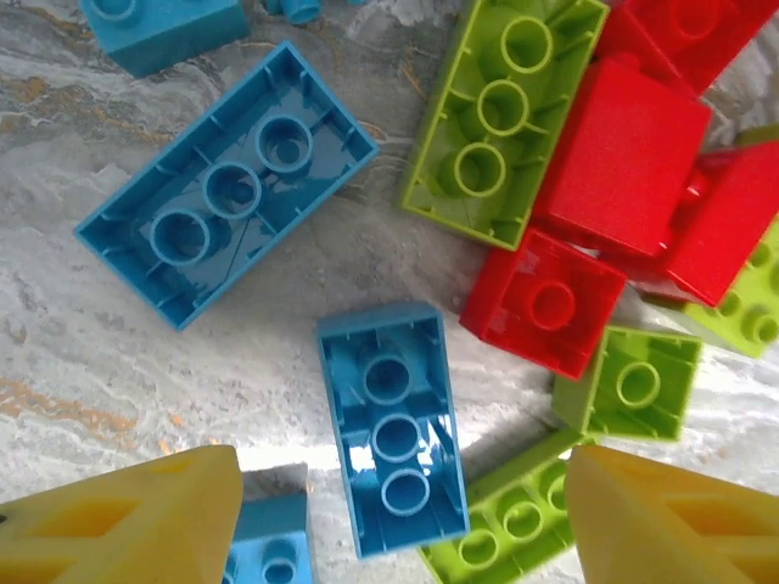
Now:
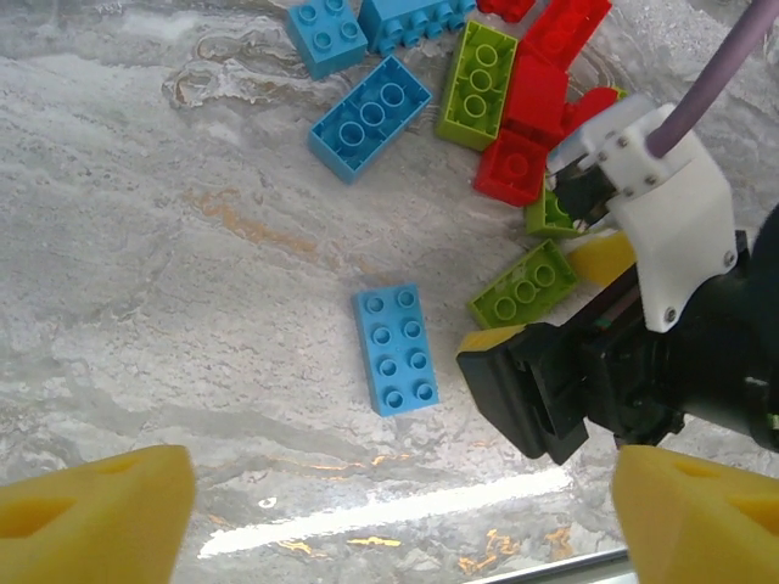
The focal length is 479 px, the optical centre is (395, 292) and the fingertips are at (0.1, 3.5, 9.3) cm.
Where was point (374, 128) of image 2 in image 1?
[232, 223]
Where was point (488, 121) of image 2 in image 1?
[506, 205]
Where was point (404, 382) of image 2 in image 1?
out of view
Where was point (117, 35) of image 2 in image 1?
out of view
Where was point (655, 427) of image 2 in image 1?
out of view
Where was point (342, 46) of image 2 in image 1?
[170, 14]
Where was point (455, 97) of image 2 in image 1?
[438, 142]
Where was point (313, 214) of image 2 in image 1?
[131, 363]
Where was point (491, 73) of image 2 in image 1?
[529, 90]
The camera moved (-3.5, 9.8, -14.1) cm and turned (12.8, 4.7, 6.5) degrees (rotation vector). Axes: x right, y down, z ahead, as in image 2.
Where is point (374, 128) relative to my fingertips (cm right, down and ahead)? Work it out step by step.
Same point in image 1: (232, 223)
Lens distortion: small
With the camera's turn undone = (232, 223) rotated by (-12.8, -4.7, -6.5) degrees = (186, 352)
Parallax in y = 352 − 128 = 224 px
Pixels from centre = 352 − 292 = 60 px
Depth = (focal length × move down − pixels from centre × move ahead) / parallax = (479 × 9.8 − 60 × (-14.1)) / 224 = (4694.2 − (-846)) / 224 = 5540.2 / 224 = 24.7 cm
Right of the camera = (x − centre x) × depth / focal length = (374 − 395) × 24.7 / 479 = -1.1 cm
Down from the camera = (y − centre y) × depth / focal length = (128 − 292) × 24.7 / 479 = -8.5 cm
Offset = (right, down, depth) − fingertips = (-1.1, -8.5, 24.7) − (0.1, 3.5, 9.3) = (-1.2, -12.0, 15.4) cm
Between the fingers? no
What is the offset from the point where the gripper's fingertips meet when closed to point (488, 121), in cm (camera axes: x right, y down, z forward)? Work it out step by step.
Same point in image 1: (506, 205)
Lens distortion: small
With the camera's turn undone = (506, 205) rotated by (-12.8, -4.7, -6.5) degrees = (459, 304)
Parallax in y = 304 − 121 = 183 px
Pixels from centre = 304 − 292 = 12 px
Depth = (focal length × move down − pixels from centre × move ahead) / parallax = (479 × 9.8 − 12 × (-14.1)) / 183 = (4694.2 − (-169.2)) / 183 = 4863.4 / 183 = 26.6 cm
Right of the camera = (x − centre x) × depth / focal length = (488 − 395) × 26.6 / 479 = 5.2 cm
Down from the camera = (y − centre y) × depth / focal length = (121 − 292) × 26.6 / 479 = -9.5 cm
Offset = (right, down, depth) − fingertips = (5.2, -9.5, 26.6) − (0.1, 3.5, 9.3) = (5.1, -13.0, 17.3) cm
Between the fingers? no
